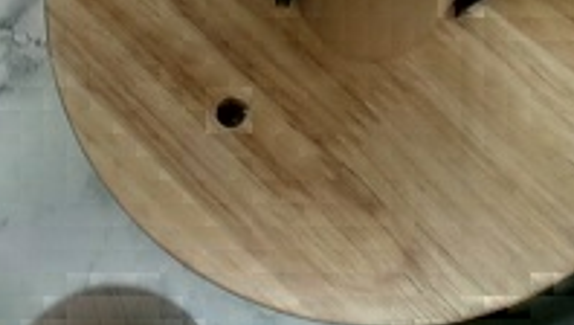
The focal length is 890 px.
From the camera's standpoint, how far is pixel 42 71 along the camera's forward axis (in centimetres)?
36.7

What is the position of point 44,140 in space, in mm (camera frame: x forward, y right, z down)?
(369, -102, -9)

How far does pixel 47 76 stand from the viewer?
1.206 feet

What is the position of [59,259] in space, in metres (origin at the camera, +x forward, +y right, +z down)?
(0.372, -0.096, 0.041)

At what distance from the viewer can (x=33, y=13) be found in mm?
365

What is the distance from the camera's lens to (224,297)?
383 millimetres

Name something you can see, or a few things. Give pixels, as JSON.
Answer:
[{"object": "round wooden lid", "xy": [392, 129]}]

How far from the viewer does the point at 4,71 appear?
0.36 meters

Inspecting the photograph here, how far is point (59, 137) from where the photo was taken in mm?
370

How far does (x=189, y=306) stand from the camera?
38.1 centimetres

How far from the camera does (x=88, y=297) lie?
35.4 centimetres
